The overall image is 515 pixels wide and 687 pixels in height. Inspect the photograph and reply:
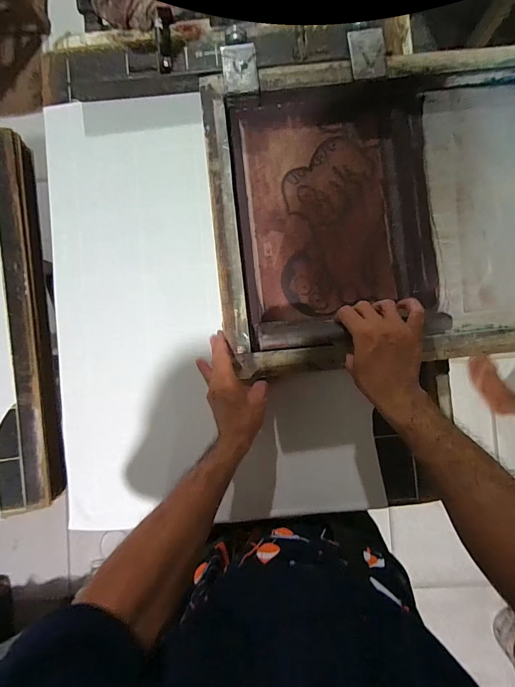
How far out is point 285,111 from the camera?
1.863 feet

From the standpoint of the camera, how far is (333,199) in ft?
1.850

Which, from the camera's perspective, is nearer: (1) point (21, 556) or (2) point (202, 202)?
(2) point (202, 202)

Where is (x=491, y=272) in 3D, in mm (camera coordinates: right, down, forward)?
(372, -112, 554)

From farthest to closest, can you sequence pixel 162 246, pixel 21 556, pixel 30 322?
pixel 21 556 > pixel 30 322 > pixel 162 246

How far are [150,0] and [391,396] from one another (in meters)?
0.688

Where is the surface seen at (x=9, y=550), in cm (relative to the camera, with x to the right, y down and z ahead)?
(-96.1, 80.0, 135.1)

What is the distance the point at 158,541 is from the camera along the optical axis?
343mm

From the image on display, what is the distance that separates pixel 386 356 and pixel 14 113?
1.841 m

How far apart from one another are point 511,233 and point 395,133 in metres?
0.247

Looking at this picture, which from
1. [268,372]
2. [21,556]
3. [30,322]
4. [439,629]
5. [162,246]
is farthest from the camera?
[21,556]

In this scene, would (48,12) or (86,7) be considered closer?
(86,7)

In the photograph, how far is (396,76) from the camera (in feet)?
1.770

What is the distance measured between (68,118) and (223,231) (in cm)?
33.5

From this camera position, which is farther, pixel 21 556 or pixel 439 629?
pixel 21 556

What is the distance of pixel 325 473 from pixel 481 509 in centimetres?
26.6

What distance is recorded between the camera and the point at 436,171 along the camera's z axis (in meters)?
0.559

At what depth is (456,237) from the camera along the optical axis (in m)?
0.560

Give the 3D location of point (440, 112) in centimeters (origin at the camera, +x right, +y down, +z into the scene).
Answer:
(29.6, -37.4, 56.6)

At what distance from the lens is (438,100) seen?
56.5 centimetres

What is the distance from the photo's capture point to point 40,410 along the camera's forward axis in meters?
0.710

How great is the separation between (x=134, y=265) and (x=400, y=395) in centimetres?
44.7

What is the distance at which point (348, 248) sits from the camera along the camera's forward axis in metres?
0.561
